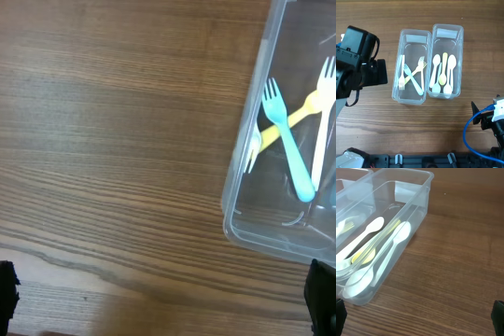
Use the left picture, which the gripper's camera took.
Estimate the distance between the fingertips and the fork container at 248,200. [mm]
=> 314
